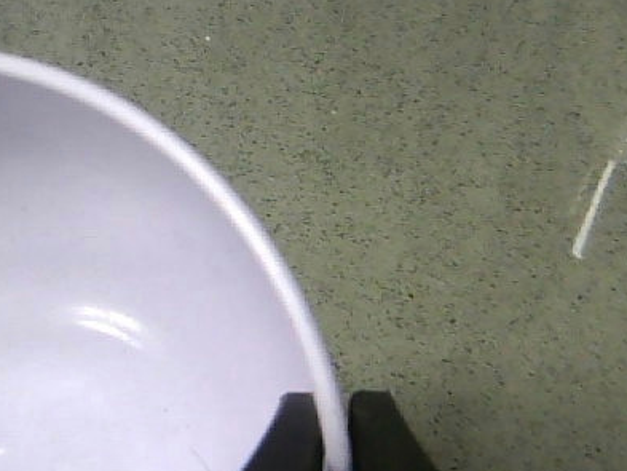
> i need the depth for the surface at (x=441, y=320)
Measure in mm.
roughly 432 millimetres
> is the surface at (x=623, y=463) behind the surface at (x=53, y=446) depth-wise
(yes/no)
yes
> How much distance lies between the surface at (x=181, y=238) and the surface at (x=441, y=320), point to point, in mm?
roughly 294 millimetres
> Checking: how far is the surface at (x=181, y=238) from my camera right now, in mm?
roughly 158 millimetres
